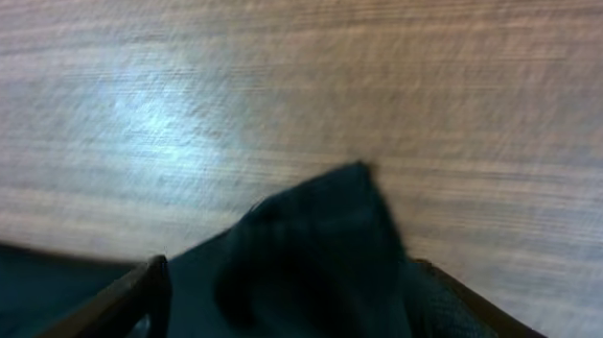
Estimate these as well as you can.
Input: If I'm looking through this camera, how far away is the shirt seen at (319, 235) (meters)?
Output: 0.121 m
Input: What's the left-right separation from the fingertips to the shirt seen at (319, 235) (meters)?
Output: 0.009 m to the right
